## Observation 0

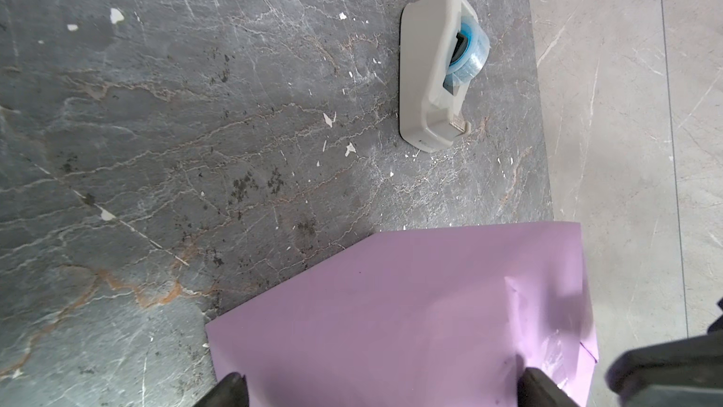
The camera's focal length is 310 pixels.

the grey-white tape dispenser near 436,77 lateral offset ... Right: 2 inches
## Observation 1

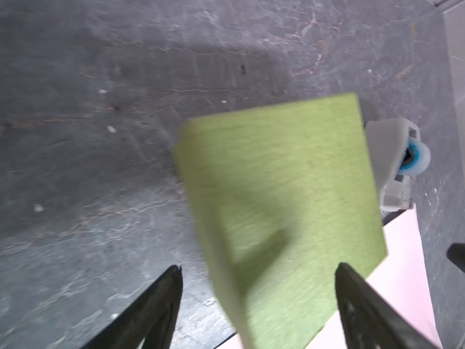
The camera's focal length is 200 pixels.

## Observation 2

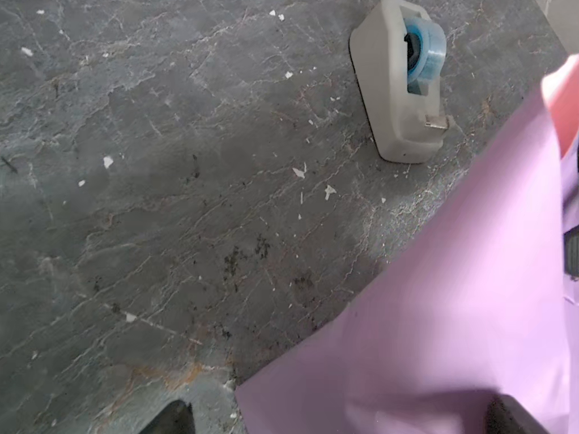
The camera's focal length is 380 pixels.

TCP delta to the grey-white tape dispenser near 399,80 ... Right: 2 inches, up: 2 inches, forward: 9 inches
